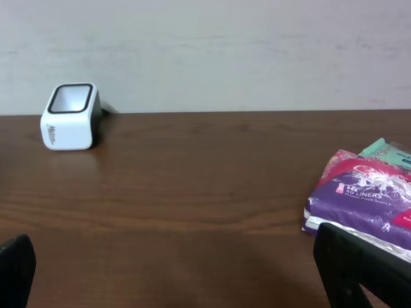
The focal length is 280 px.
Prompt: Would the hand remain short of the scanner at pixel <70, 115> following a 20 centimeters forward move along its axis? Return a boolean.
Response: True

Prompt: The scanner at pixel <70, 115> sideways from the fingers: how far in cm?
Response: 16.7 centimeters left.

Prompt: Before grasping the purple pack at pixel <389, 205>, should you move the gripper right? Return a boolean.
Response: True

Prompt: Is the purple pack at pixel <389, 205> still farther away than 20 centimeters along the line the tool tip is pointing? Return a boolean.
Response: False

